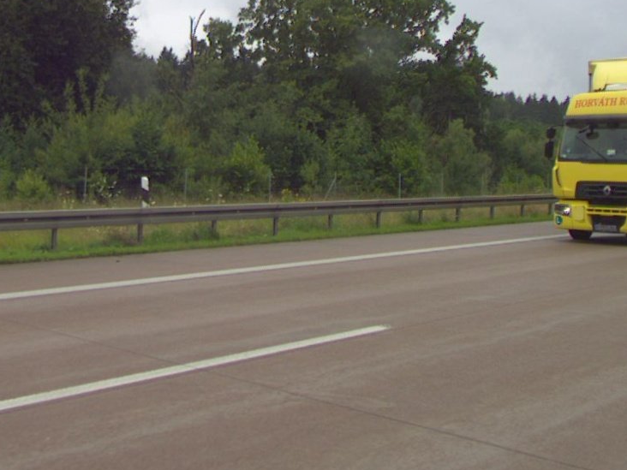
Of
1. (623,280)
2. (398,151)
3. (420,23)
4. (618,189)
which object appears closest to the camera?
(623,280)

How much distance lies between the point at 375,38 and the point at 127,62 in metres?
20.8

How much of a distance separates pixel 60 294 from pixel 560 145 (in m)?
13.9

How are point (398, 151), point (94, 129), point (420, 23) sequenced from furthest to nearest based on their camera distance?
point (420, 23), point (398, 151), point (94, 129)

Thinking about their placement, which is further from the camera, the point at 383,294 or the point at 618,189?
the point at 618,189

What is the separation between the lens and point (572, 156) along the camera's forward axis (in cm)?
1997

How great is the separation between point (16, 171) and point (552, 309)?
88.8 ft

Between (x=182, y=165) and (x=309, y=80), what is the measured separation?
23.8 meters

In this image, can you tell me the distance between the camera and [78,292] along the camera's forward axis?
31.8 feet

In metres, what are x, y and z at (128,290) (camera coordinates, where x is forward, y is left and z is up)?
(9.94, 2.18, -0.65)

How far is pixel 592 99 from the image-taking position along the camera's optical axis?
19.9 m

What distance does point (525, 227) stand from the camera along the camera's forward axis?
23.0 meters

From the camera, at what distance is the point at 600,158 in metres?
19.6

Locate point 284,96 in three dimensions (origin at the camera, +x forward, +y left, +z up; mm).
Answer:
(53643, 1838, 8299)

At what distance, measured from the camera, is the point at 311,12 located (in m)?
56.9

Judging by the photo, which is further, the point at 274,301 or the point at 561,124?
the point at 561,124

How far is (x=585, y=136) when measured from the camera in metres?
20.8

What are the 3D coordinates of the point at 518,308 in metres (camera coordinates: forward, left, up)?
(9.79, -2.08, -0.73)

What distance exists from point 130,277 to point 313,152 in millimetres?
33981

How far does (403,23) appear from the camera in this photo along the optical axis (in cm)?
6490

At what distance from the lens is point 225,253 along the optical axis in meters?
14.5

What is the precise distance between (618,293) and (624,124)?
1052 centimetres

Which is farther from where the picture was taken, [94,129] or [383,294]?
[94,129]
